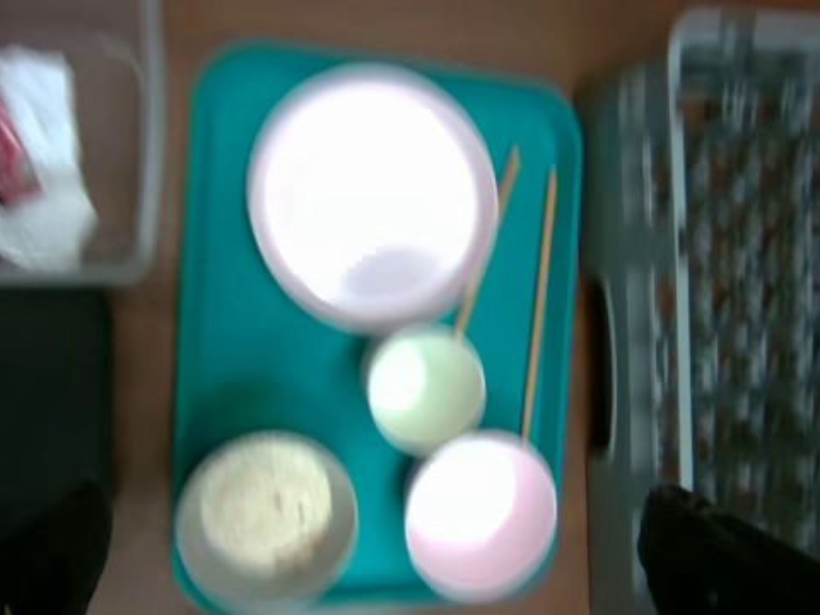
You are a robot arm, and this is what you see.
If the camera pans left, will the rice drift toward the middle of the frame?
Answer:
Yes.
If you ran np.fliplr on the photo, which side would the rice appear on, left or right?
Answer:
Right.
